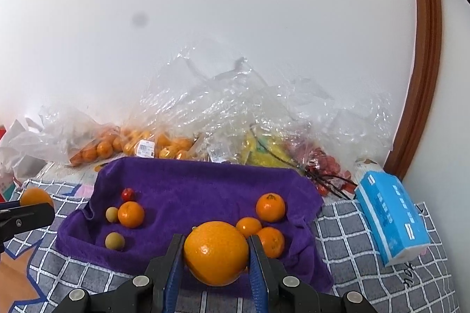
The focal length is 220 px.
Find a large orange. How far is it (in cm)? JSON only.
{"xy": [216, 250], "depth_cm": 9.9}
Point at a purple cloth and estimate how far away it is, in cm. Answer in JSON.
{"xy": [179, 194], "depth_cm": 36.4}
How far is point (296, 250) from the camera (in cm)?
25.1
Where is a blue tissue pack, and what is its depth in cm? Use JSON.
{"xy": [387, 190], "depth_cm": 26.8}
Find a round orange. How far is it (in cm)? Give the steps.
Pixel: (271, 207)
Opposite edges: (255, 207), (285, 207)
Size in pixels = 285 - 255 = 30 px
Real size ≈ 4.4 cm
Distance from the camera = focal length · real size / size in pixels = 220 · 4.4 / 30 = 32.3 cm
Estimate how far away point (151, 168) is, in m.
0.390
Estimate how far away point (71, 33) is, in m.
0.350
